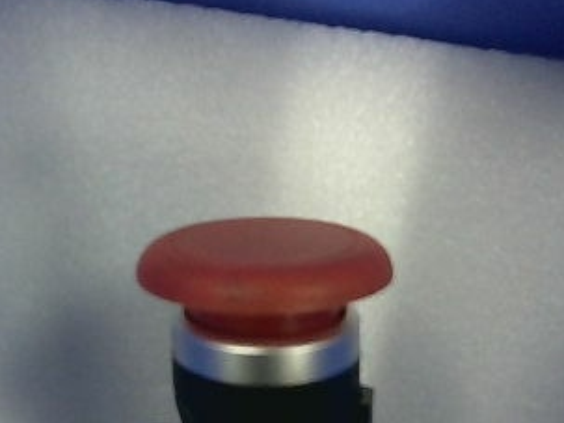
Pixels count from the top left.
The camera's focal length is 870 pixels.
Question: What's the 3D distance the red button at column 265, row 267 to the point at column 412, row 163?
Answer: 0.045 m

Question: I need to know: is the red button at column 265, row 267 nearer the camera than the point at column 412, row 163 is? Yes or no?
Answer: yes

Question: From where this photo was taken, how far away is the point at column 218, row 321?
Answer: 0.134 m

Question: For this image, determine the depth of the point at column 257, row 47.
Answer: 0.157 m

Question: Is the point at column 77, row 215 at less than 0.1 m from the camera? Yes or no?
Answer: no

